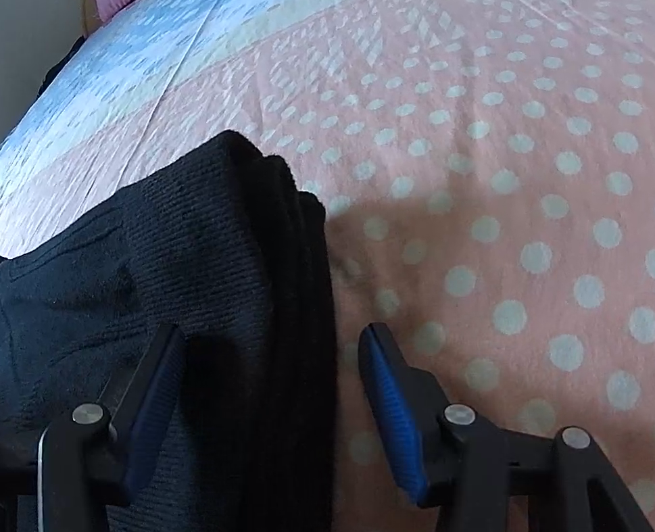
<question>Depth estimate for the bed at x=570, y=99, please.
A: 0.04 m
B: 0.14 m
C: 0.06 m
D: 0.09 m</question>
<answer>B</answer>
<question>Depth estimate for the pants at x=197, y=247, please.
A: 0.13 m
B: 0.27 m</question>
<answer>A</answer>
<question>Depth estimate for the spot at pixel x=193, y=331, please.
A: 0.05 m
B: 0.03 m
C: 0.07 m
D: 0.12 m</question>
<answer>D</answer>
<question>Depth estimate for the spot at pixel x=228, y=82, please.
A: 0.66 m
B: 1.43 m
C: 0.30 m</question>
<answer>C</answer>
